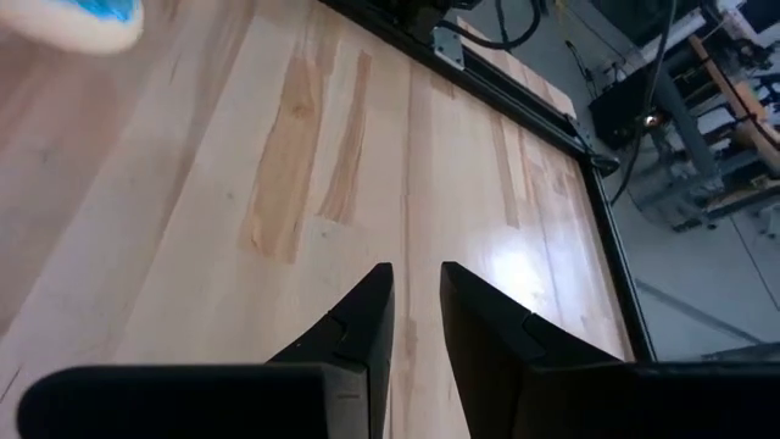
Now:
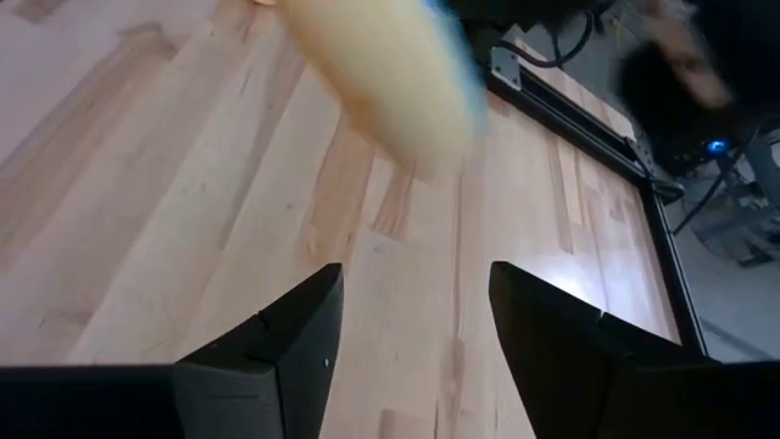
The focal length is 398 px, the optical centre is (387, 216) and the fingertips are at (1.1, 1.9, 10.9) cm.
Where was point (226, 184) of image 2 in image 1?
[158, 177]
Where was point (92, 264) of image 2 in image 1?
[7, 268]
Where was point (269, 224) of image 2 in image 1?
[210, 216]
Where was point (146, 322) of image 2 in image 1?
[77, 326]
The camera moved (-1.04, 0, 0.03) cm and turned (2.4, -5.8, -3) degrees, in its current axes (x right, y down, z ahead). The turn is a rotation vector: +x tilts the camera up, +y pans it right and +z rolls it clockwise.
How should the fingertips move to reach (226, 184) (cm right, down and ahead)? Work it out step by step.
Match in image 1: (158, 177)
Lens distortion: small
Without the rotation = (158, 177) rotated by (-2.4, 5.8, 3) degrees = (211, 185)
Disparity in x = 211 - 226 = -15 px
Pixels from centre = 211 - 387 = -176 px
Depth = (focal length * move right - pixels from centre * move ahead) / disparity = (398 * (-1.04) - (-176) * 0.03) / (-15) = (-413.92 - (-5.28)) / (-15) = -408.64 / (-15) = 27.2 cm
Right of the camera = (x - centre x) * depth / focal length = (226 - 387) * 27.2 / 398 = -11.0 cm
Down from the camera = (y - centre y) * depth / focal length = (184 - 216) * 27.2 / 398 = -2.2 cm
From the fingertips = (right, down, depth) - fingertips = (-11.0, -2.2, 27.2) - (1.1, 1.9, 10.9) = (-12.1, -4.1, 16.3) cm
If I closed now, would that point be between the fingertips? no
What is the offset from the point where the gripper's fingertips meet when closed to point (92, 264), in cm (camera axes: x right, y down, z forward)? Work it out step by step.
Match in image 1: (7, 268)
Lens distortion: small
Without the rotation = (7, 268) rotated by (-2.4, 5.8, 3) degrees = (73, 263)
Disparity in x = 73 - 92 = -19 px
Pixels from centre = 73 - 387 = -314 px
Depth = (focal length * move right - pixels from centre * move ahead) / disparity = (398 * (-1.04) - (-314) * 0.03) / (-19) = (-413.92 - (-9.42)) / (-19) = -404.5 / (-19) = 21.3 cm
Right of the camera ≈ -16.0 cm
Down from the camera ≈ 2.6 cm
From the fingertips = (right, down, depth) - fingertips = (-16.0, 2.6, 21.3) - (1.1, 1.9, 10.9) = (-17.1, 0.7, 10.4) cm
If I closed now, would that point be between the fingertips? no
